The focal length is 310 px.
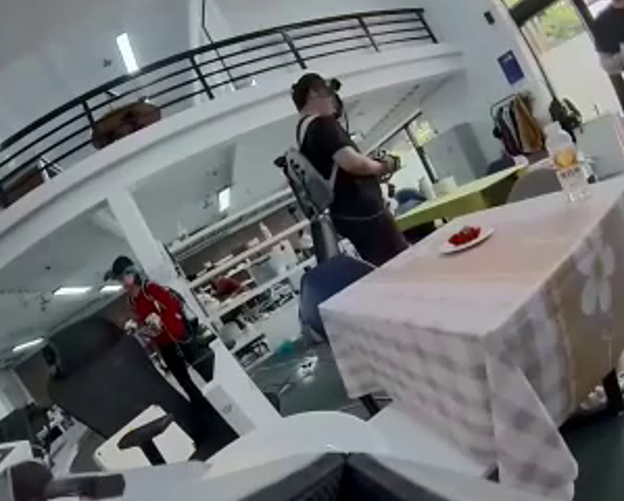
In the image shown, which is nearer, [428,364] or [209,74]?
[428,364]

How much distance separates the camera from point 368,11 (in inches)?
168.33

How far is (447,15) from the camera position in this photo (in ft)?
13.67

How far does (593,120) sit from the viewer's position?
295.7 cm

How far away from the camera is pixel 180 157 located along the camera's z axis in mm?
3213

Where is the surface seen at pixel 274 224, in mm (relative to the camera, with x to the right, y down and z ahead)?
(-461, -322, 3894)

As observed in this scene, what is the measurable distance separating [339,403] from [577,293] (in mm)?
1597

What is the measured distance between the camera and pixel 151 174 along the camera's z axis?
3.11m

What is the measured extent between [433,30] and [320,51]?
2.12m

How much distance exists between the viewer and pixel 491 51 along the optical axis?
388.7 centimetres

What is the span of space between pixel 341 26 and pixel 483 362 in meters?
5.08

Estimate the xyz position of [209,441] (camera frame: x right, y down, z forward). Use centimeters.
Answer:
(-44.1, 77.4, 114.5)

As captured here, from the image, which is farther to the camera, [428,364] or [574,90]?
[574,90]

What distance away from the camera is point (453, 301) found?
0.48 metres

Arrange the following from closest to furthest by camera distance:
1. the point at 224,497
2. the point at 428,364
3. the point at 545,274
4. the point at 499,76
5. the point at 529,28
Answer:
the point at 224,497, the point at 545,274, the point at 428,364, the point at 529,28, the point at 499,76

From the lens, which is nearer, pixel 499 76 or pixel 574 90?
pixel 574 90

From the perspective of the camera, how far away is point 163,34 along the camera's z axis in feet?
13.07

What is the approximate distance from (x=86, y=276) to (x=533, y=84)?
276.68 inches

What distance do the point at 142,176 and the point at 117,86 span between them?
1.34 meters

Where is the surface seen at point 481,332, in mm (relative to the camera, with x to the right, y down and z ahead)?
(208, 99, 346)

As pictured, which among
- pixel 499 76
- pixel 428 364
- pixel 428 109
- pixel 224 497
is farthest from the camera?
pixel 428 109

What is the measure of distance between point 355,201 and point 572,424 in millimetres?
1370

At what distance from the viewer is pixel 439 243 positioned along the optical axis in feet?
3.07
